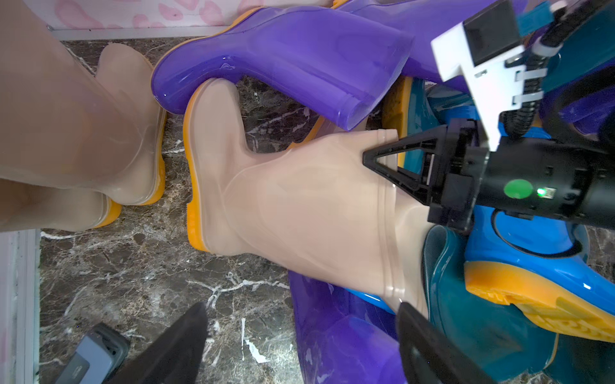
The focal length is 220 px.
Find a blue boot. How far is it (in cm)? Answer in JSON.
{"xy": [519, 242], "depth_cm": 24.4}
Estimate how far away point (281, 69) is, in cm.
30.1
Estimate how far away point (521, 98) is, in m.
0.144
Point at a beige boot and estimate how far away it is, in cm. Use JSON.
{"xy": [299, 199], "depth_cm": 25.4}
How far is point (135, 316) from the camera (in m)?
0.310
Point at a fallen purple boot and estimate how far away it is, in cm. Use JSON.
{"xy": [282, 56], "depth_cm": 30.9}
